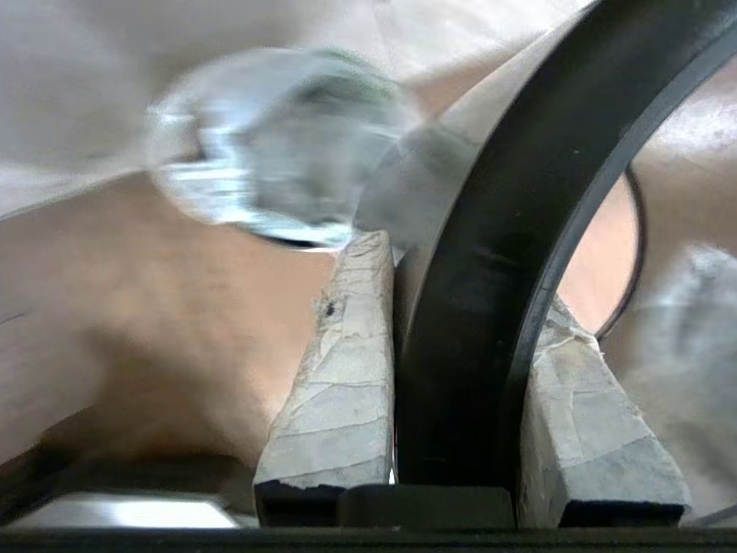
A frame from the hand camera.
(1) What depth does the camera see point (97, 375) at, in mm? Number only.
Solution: 776
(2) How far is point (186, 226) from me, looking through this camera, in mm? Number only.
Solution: 780
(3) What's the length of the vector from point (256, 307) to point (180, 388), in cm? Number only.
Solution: 17.5
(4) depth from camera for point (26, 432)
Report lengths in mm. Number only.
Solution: 761
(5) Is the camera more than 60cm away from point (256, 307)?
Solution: Yes
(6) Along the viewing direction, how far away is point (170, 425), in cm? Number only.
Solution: 81.5
